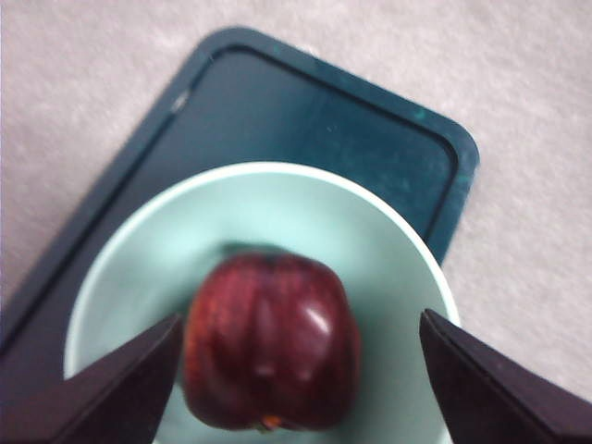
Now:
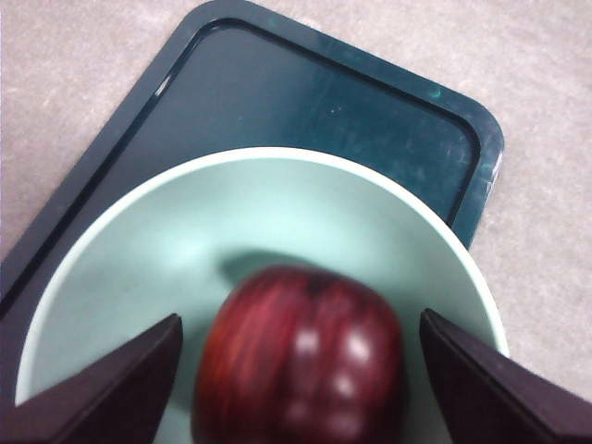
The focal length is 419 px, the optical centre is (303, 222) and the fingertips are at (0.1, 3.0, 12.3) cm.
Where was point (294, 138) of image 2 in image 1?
[293, 153]
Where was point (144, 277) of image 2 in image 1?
[161, 275]
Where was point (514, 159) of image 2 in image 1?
[489, 173]
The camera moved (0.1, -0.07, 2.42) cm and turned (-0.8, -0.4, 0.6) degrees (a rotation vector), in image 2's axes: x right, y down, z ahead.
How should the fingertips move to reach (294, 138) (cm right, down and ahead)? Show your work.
Match in image 1: (293, 153)
Lens distortion: small
Corrected for the turn = (293, 153) rotated by (0.8, 0.4, -0.6) degrees = (295, 147)
Parallax in y = 147 - 138 = 9 px, too small to triangulate
Depth ~ 19.2 cm
Right of the camera = (x - centre x) * depth / focal length = (294 - 303) * 19.2 / 419 = -0.4 cm
Down from the camera = (y - centre y) * depth / focal length = (138 - 222) * 19.2 / 419 = -3.8 cm
From the fingertips = (right, down, depth) - fingertips = (-0.4, -3.8, 19.2) - (0.1, 3.0, 12.3) = (-0.5, -6.8, 6.9) cm
Between the fingers? no
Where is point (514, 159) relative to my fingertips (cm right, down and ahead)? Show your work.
Match in image 1: (489, 173)
Lens distortion: small
Corrected for the turn = (489, 173) rotated by (0.8, 0.4, -0.6) degrees = (492, 165)
Parallax in x = 492 - 514 = -22 px
Pixels from centre = 492 - 303 = 189 px
Depth = (focal length * move right - pixels from centre * move ahead) / parallax = (419 * 0.1 - 189 * 2.42) / (-22) = (41.9 - 457.38) / (-22) = -415.48 / (-22) = 18.9 cm
Right of the camera = (x - centre x) * depth / focal length = (514 - 303) * 18.9 / 419 = 9.5 cm
Down from the camera = (y - centre y) * depth / focal length = (159 - 222) * 18.9 / 419 = -2.8 cm
From the fingertips = (right, down, depth) - fingertips = (9.5, -2.8, 18.9) - (0.1, 3.0, 12.3) = (9.4, -5.8, 6.6) cm
Between the fingers? no
